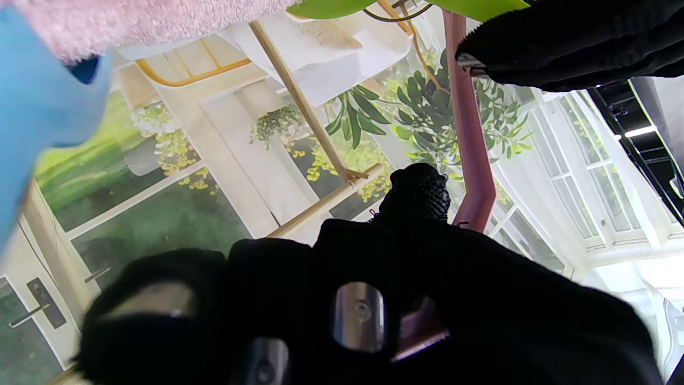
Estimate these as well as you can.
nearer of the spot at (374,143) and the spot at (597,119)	The spot at (374,143).
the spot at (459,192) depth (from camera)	62 centimeters.
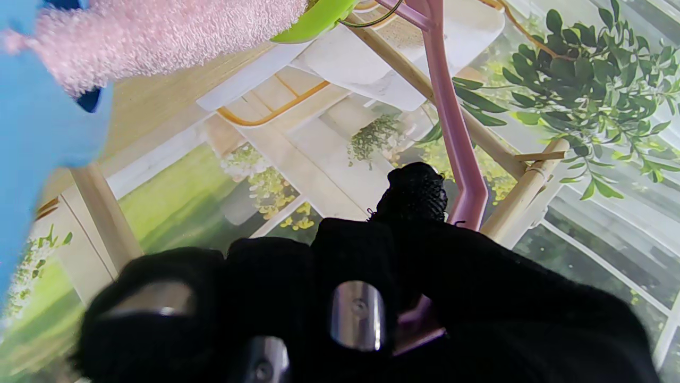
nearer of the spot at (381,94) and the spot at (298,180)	The spot at (298,180).
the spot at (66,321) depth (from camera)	37 centimeters.
